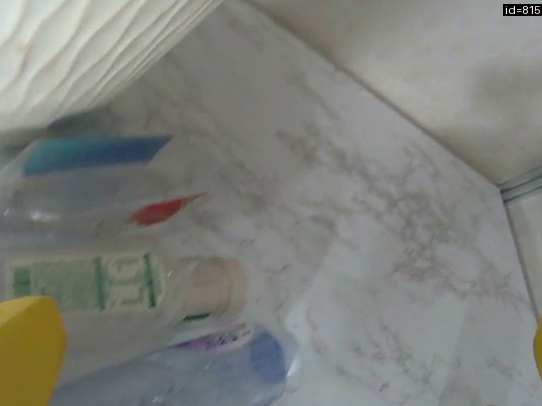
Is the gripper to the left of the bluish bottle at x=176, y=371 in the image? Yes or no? no
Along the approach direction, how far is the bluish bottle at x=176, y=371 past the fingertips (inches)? 3.7 inches more.
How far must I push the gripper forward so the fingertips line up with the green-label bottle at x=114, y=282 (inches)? 4.2 inches.
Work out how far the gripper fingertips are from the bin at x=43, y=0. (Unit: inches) Close to 6.2 inches.
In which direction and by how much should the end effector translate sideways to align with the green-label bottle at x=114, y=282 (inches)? About 3.6 inches left.
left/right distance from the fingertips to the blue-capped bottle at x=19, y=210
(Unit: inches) For the blue-capped bottle at x=19, y=210: 5.9 inches left.
